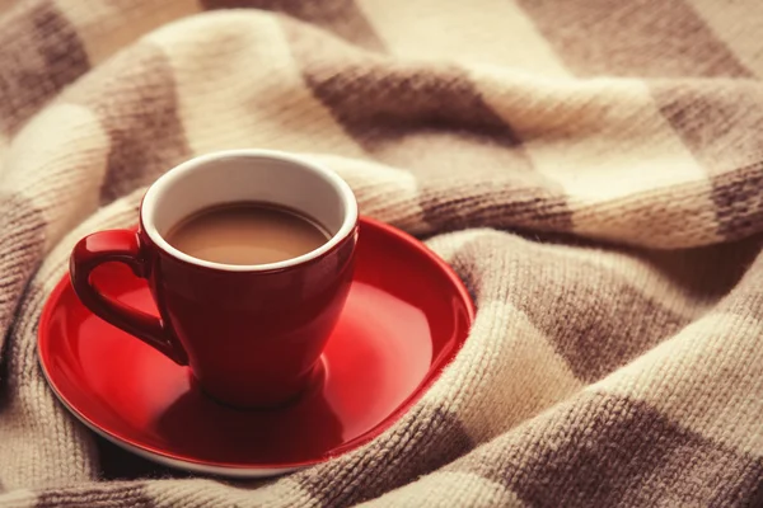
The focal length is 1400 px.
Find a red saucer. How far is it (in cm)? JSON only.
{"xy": [282, 440], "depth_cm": 47.5}
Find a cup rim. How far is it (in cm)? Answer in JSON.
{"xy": [249, 154], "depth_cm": 49.4}
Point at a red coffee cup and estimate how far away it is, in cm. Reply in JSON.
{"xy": [233, 300], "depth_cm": 44.7}
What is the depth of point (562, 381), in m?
0.508
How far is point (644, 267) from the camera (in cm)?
55.5
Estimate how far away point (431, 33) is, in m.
0.687
